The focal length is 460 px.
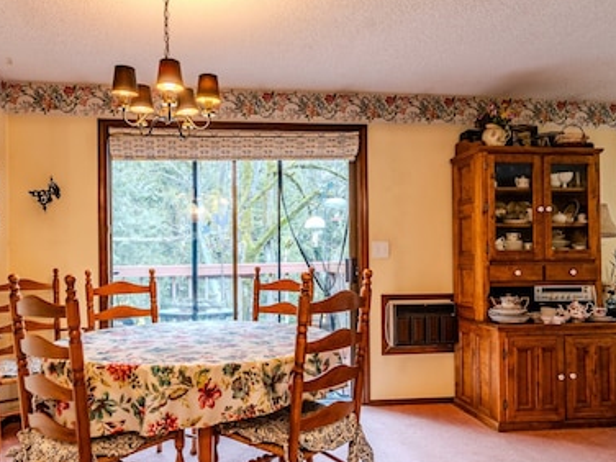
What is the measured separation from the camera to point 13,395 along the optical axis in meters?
2.76

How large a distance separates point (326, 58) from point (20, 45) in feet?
6.04

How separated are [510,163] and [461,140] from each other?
0.48 metres

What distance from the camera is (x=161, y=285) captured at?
3620mm

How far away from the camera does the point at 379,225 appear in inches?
149

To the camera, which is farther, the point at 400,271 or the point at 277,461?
the point at 400,271

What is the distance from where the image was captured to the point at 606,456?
2.83 m

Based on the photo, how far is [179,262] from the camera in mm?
3643

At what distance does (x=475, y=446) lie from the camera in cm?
290

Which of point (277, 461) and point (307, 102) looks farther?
point (307, 102)

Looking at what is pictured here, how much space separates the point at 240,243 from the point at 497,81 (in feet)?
7.34

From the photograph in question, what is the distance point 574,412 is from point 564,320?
0.62 meters

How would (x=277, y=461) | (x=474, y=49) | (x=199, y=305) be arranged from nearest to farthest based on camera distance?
(x=277, y=461)
(x=474, y=49)
(x=199, y=305)

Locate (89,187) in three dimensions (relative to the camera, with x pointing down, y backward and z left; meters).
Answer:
(-0.32, -3.30, 1.63)

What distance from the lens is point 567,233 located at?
3704 millimetres

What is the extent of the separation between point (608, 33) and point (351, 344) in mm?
2410

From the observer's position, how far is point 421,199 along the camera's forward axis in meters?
3.88

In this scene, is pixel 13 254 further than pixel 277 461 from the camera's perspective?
Yes

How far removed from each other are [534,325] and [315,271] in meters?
1.62

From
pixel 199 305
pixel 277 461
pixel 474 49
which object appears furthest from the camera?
pixel 199 305

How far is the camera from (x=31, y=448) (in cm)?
154

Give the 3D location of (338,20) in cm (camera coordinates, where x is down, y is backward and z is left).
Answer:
(-110, -255, -14)

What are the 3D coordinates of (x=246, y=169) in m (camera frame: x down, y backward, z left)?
(-0.49, -3.77, 0.52)
